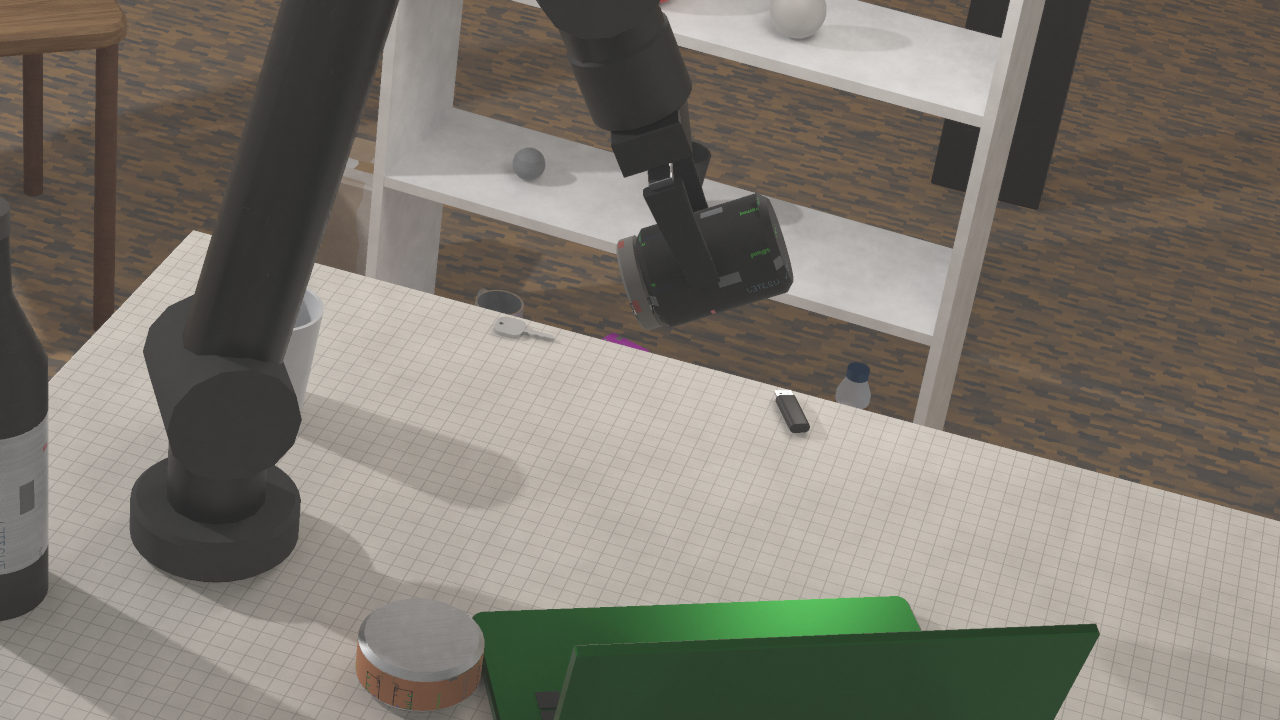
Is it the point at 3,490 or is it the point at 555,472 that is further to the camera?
the point at 555,472

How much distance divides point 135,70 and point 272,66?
98.47 inches

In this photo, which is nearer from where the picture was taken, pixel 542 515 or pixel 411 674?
pixel 411 674

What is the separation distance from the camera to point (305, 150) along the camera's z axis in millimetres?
1578

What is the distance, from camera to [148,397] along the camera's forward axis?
189.9 centimetres

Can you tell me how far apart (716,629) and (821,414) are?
1.049 feet

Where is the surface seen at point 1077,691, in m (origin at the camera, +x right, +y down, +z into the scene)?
(0.310, 0.235, 1.746)

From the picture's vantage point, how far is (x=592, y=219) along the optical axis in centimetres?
312.8

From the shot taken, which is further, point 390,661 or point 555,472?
point 555,472

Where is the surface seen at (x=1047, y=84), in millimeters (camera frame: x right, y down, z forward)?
(640, -433, 3864)

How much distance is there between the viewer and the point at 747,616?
5.739ft

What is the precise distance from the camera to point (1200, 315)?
3.764 metres

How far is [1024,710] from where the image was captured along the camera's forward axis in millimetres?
1528

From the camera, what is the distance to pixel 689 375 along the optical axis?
202.5 cm

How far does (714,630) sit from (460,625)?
18.7 centimetres

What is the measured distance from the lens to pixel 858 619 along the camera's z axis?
5.783 feet

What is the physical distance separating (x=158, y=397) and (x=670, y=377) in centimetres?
49.3
